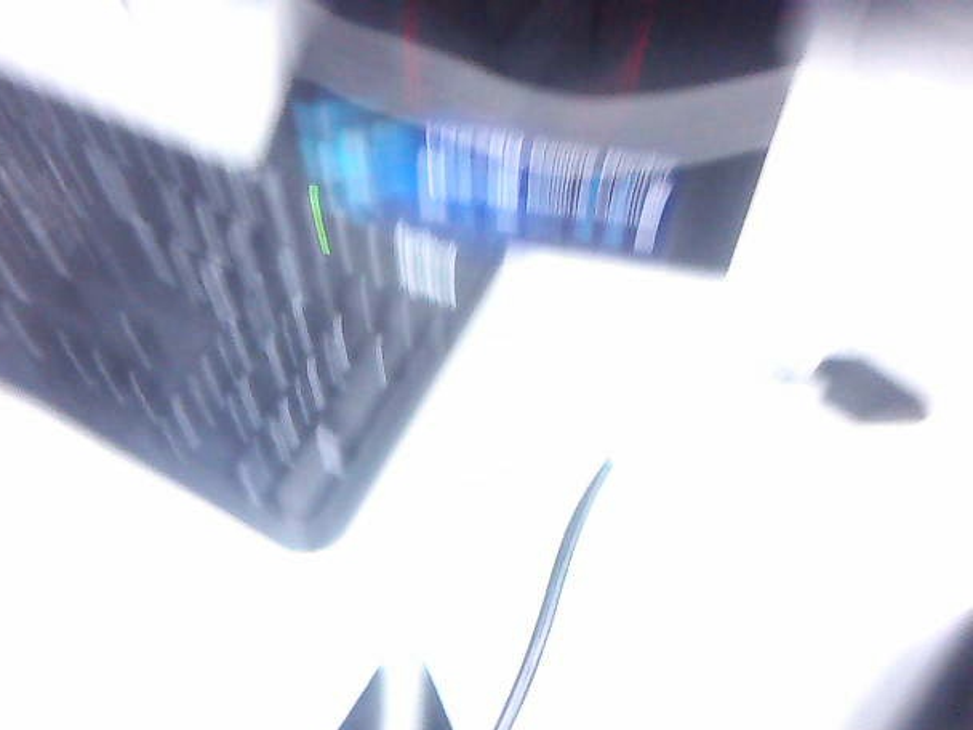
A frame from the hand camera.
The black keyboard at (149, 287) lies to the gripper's left.
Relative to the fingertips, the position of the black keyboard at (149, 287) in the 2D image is higher.
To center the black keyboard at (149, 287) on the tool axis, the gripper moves 13 cm to the left and 4 cm down.
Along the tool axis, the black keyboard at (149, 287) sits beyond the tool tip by 21 cm.
